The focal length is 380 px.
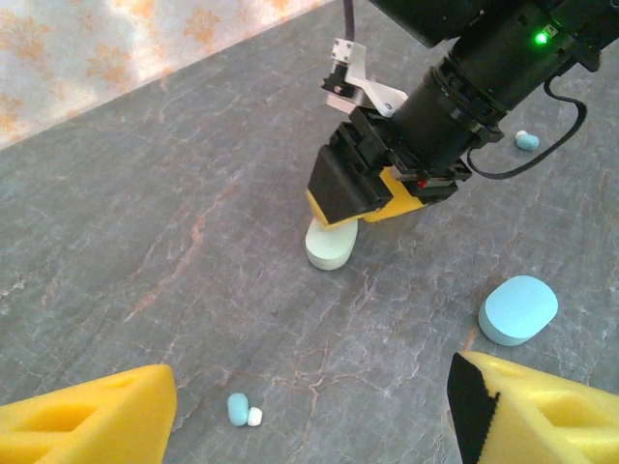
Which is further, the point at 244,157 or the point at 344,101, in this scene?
the point at 244,157

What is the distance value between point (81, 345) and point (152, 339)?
5.9cm

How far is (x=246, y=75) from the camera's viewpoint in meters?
0.527

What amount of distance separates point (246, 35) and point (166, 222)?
0.369 metres

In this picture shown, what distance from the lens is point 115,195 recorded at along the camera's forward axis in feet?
1.333

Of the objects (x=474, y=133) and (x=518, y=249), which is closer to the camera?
(x=474, y=133)

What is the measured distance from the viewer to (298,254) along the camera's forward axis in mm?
348

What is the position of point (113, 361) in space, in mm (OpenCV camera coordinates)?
(-151, 102, 299)

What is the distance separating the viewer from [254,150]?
0.436m

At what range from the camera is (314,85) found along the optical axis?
50.3 cm

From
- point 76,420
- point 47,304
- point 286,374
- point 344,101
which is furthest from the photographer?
point 47,304

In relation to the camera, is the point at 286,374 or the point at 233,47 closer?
the point at 286,374

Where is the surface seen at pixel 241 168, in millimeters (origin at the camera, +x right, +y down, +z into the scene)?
(-70, -71, 418)

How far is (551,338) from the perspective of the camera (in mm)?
290

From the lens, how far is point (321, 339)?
301 millimetres

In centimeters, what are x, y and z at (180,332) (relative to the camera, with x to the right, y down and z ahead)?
(-10.2, 8.1, 31.1)

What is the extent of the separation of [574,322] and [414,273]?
0.416 feet

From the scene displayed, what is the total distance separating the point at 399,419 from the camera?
264 millimetres

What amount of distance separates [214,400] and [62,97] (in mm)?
437

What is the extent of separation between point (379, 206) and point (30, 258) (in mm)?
334

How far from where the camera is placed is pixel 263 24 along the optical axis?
60.5 cm

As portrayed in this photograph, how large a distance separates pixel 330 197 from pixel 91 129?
0.365 metres

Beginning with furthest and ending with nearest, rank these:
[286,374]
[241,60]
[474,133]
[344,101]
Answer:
[241,60], [344,101], [286,374], [474,133]
